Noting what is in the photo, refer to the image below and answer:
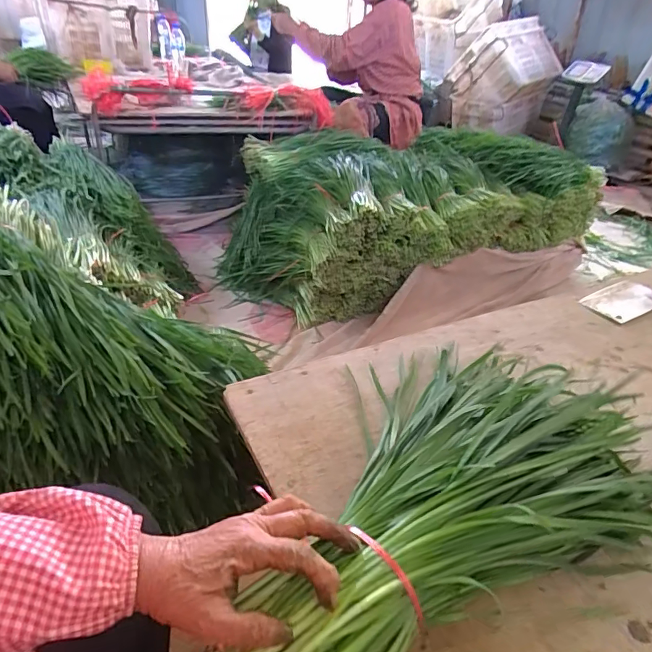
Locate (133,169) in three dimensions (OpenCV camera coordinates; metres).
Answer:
(-0.848, -0.690, 2.038)

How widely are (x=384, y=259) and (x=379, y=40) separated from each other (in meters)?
1.027

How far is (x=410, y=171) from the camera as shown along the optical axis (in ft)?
4.513

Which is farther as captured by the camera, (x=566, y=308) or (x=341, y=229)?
(x=341, y=229)

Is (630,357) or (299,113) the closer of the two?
(630,357)

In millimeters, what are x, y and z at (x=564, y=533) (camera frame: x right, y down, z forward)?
(195, 169, 377)

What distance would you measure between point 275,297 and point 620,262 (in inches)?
59.01

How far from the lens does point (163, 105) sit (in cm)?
156.0

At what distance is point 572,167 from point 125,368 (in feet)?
4.778

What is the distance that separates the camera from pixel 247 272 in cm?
147.2

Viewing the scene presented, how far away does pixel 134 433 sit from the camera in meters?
0.647

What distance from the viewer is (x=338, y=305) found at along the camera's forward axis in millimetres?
1371

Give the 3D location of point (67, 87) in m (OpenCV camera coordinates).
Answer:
(-0.981, -0.906, 1.753)

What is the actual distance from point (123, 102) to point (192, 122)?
233 millimetres

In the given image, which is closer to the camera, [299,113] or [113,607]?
[113,607]

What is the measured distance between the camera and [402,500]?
0.384 meters

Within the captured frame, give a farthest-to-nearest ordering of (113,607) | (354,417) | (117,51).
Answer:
(117,51) > (354,417) > (113,607)

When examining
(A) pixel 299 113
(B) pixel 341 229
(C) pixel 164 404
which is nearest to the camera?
(C) pixel 164 404

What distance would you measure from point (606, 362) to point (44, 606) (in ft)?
2.424

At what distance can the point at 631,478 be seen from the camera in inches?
16.69

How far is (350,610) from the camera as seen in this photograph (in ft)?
1.007

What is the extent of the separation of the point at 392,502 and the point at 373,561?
0.058 m

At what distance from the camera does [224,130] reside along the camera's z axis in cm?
170.4
